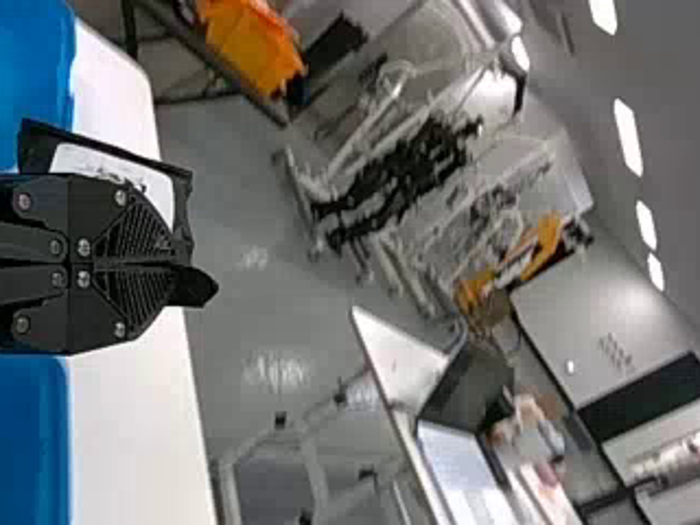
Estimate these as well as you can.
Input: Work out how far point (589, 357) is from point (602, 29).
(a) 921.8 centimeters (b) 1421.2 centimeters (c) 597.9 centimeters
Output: c
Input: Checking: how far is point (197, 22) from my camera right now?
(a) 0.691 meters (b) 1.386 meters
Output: b
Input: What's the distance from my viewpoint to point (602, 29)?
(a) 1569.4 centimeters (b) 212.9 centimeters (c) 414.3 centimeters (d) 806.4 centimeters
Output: c
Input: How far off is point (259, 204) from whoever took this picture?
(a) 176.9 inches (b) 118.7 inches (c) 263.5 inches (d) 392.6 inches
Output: b
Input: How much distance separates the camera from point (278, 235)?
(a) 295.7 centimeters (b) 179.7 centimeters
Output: a
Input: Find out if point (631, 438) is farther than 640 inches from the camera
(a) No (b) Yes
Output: a
